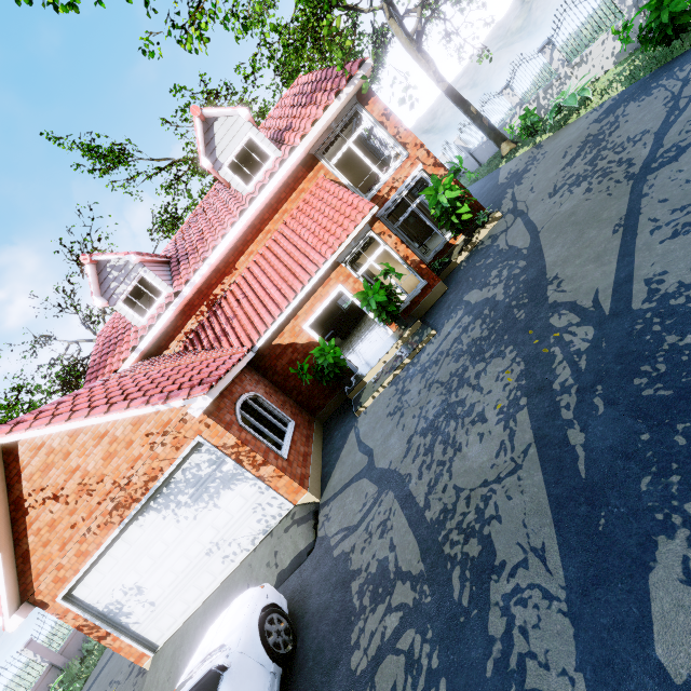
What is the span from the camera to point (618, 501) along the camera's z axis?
2875mm

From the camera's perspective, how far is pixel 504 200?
1248 centimetres

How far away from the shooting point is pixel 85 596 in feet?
25.6

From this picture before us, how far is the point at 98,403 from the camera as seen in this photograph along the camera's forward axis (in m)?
7.21

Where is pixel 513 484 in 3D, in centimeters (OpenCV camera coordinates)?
(186, 153, 382)

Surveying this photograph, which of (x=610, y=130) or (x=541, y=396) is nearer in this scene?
(x=541, y=396)

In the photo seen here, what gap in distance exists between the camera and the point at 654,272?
169 inches

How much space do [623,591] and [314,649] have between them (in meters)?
3.85

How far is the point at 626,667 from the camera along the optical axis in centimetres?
219

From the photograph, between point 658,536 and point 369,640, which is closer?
point 658,536

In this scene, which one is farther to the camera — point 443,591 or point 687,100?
point 687,100

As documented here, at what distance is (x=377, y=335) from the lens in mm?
12234

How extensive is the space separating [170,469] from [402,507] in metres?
4.91

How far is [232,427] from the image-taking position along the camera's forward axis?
7328mm

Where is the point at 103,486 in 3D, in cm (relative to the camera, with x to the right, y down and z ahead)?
(-503, 293, 718)

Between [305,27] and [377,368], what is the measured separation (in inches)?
675

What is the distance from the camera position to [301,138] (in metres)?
11.3

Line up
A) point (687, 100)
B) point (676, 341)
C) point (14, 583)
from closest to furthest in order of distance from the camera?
point (676, 341), point (687, 100), point (14, 583)

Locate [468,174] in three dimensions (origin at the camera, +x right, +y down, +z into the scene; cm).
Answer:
(402, -562, 1134)

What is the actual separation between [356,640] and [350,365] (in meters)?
7.40

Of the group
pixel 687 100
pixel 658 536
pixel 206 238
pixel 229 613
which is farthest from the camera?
pixel 206 238

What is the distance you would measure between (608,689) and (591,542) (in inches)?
36.2

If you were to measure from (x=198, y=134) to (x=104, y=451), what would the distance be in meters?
9.70
